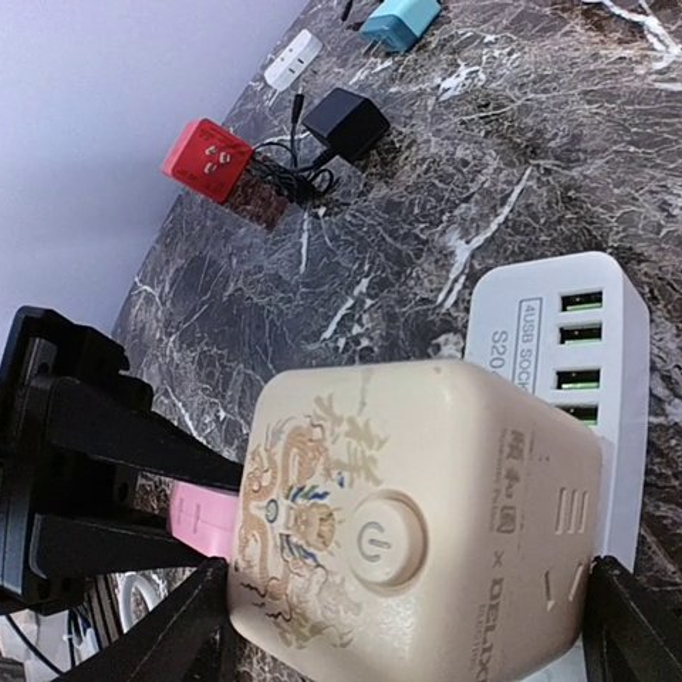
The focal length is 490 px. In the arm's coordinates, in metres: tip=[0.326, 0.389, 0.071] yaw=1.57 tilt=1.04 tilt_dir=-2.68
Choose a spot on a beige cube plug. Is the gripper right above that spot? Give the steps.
Beige cube plug: at (414, 547)
Where the gripper would land: (413, 590)
Offset right in the image: about 0.023 m
Offset up in the image: about 0.008 m
Image right, in the arm's axes = (cos(yaw), sin(yaw)) = (cos(1.57), sin(1.57)) = (0.001, 1.000)
Image up, in the arm's axes = (-sin(yaw), cos(yaw)) = (-1.000, 0.001)
Move = offset right * image right + offset up * image up = 0.023 * (0.001, 1.000) + 0.008 * (-1.000, 0.001) = (-0.008, 0.023) m
Goal = tip + move = (0.326, 0.389) + (-0.008, 0.023) = (0.318, 0.412) m
Distance to move = sqrt((-0.008)^2 + 0.023^2) = 0.024 m
Lined up (within 0.02 m)? 0.024 >= 0.02, so no
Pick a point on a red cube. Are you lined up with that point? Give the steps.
Red cube: at (208, 159)
Where the gripper would land: (413, 590)
Offset right in the image: about -0.246 m
Offset up in the image: about 0.315 m
Image right, in the arm's axes = (cos(yaw), sin(yaw)) = (cos(1.57), sin(1.57)) = (0.001, 1.000)
Image up, in the arm's axes = (-sin(yaw), cos(yaw)) = (-1.000, 0.001)
Move = offset right * image right + offset up * image up = -0.246 * (0.001, 1.000) + 0.315 * (-1.000, 0.001) = (-0.315, -0.246) m
Goal = tip + move = (0.326, 0.389) + (-0.315, -0.246) = (0.011, 0.143) m
Distance to move = sqrt((-0.315)^2 + (-0.246)^2) = 0.400 m
Lined up (within 0.02 m)? 0.400 >= 0.02, so no
